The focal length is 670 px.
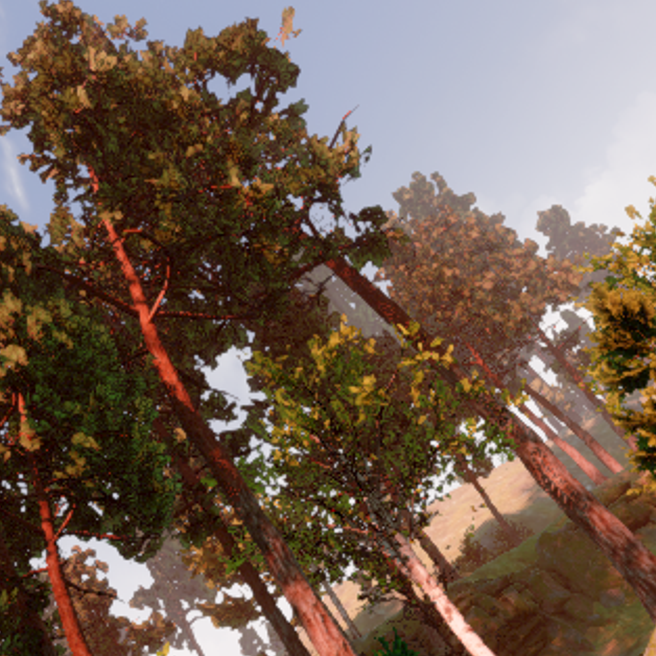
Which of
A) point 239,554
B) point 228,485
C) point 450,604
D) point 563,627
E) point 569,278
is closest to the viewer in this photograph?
point 228,485

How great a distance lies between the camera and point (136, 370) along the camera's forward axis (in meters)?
31.8

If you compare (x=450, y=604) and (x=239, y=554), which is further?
(x=239, y=554)

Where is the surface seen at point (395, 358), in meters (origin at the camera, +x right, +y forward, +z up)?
(5.17, 56.72, -2.56)

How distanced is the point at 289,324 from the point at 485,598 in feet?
64.7

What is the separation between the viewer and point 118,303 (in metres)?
27.3

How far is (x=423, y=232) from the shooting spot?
79.9m

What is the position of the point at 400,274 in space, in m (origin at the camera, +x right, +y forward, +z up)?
(6.51, 67.73, 5.16)

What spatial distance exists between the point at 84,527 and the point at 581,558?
31929 mm

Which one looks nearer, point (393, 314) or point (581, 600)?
point (393, 314)

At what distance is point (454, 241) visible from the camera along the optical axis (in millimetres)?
77442

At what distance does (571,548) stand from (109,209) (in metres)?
33.6

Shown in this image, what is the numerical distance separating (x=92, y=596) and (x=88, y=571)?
10.4ft

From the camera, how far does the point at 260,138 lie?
160 ft

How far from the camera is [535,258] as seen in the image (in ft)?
242

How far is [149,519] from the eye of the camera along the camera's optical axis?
72.6 feet

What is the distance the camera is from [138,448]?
67.1ft

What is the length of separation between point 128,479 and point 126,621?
37.1 m

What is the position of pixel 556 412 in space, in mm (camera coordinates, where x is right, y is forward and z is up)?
(20724, 66028, -8015)

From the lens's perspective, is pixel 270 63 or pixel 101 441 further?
pixel 270 63

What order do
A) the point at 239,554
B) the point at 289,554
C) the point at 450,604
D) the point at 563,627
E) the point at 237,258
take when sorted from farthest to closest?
the point at 563,627
the point at 237,258
the point at 239,554
the point at 450,604
the point at 289,554

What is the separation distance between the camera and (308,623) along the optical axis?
64.5ft

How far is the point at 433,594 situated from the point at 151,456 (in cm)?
1222
